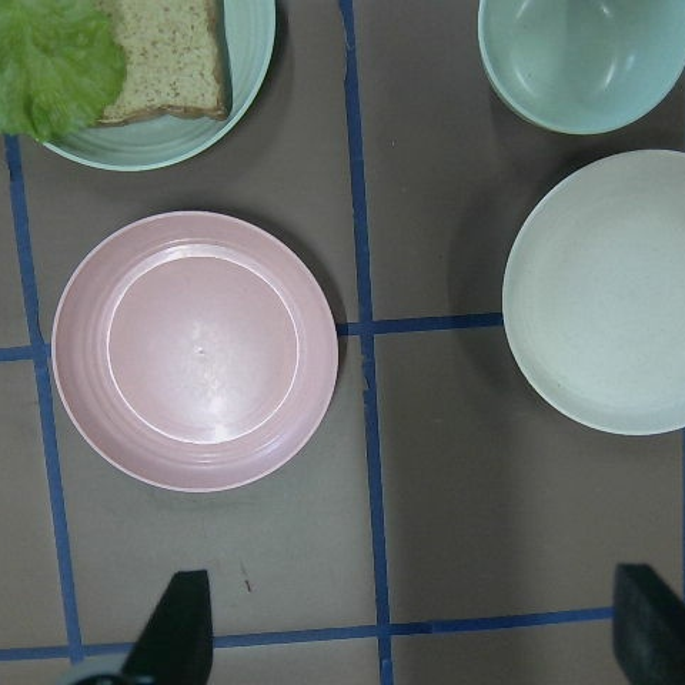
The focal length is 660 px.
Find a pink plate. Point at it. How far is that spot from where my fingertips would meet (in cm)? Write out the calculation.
Where the fingertips would meet: pixel (407, 582), depth ≈ 16.0 cm
Pink plate: pixel (196, 336), depth ≈ 49.2 cm
Ahead = object depth - fingertip depth = 49.2 - 16.0 = 33.2 cm
Right of the fingertips ≈ -13.1 cm
Down from the fingertips ≈ -6.4 cm
Distance = √(ahead² + right² + down²) = √(33.2² + (-13.1)² + (-6.4)²) = 36.3 cm
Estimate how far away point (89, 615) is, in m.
0.521
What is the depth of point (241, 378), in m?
0.497
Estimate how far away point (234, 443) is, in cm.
50.1
